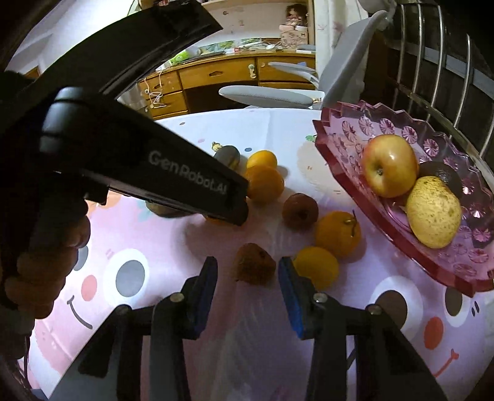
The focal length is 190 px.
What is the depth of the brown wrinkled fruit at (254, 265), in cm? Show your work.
Real size ≈ 2.9 cm
Edge pixels: (249, 284), (260, 247)
Size in pixels = sqrt((260 - 249)^2 + (284 - 247)^2) = 39 px
Depth = focal length * real size / size in pixels = 190 * 2.9 / 39 = 14.1 cm
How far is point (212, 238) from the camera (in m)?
0.176
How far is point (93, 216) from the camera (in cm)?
21.9
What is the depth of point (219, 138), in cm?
29.0
